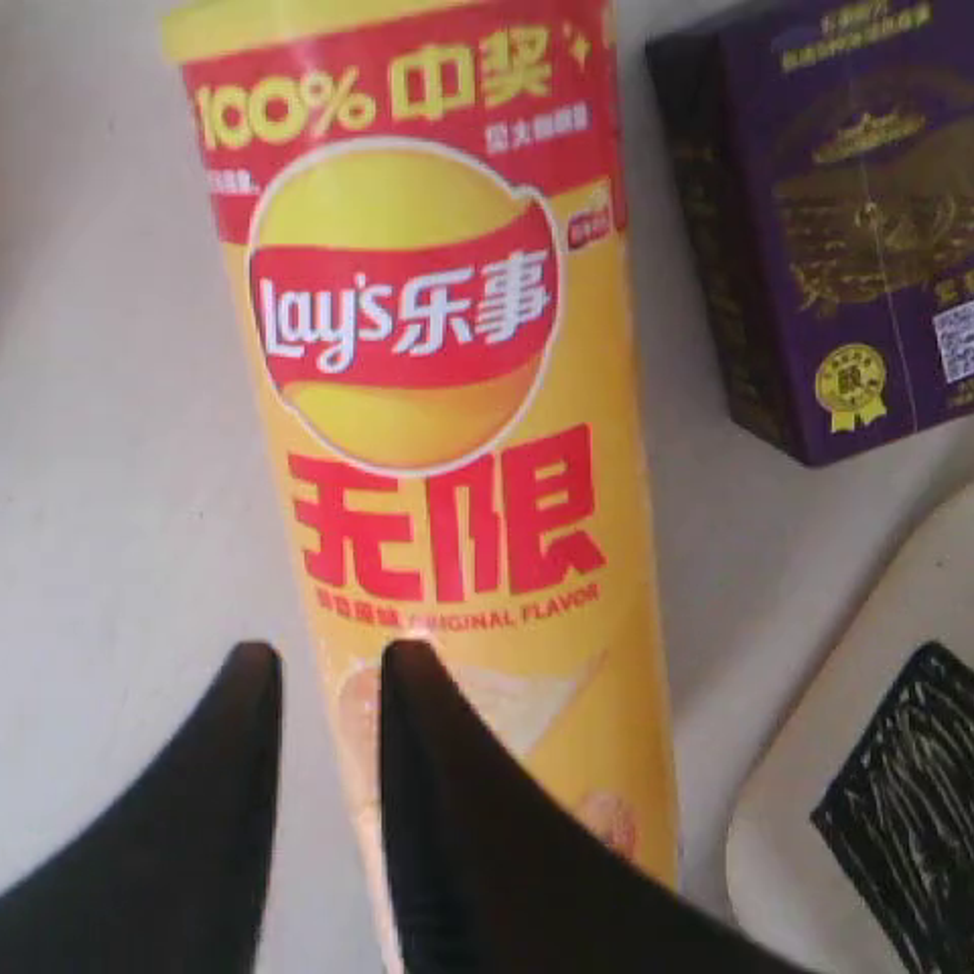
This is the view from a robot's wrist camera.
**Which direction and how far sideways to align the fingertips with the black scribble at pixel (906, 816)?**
My estimate is 11.4 cm right.

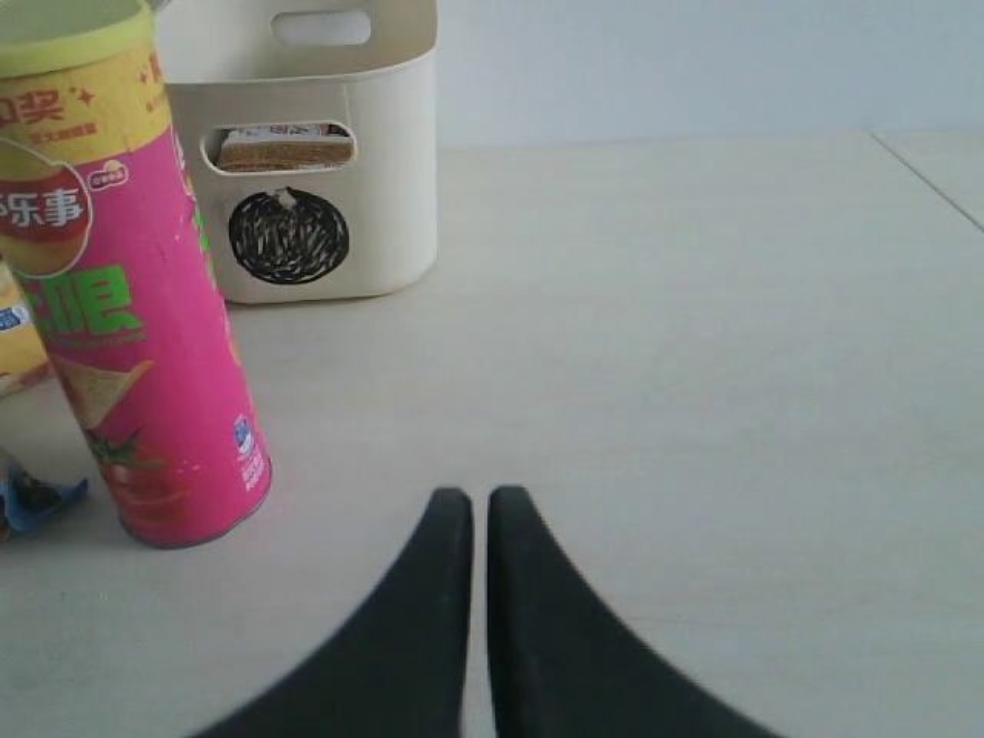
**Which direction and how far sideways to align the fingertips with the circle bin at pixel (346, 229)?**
My estimate is 7.8 cm left.

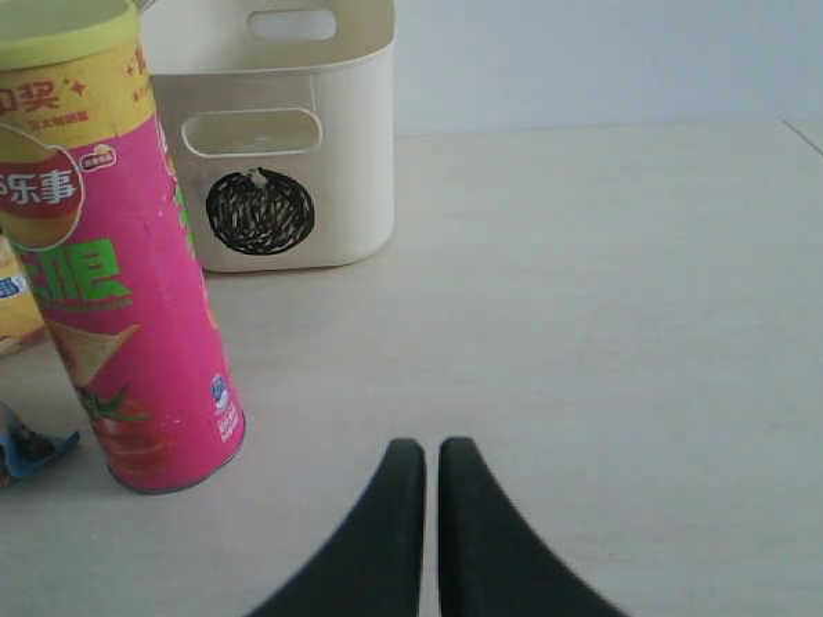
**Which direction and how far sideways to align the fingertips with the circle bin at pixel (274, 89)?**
My estimate is 8.8 cm left.

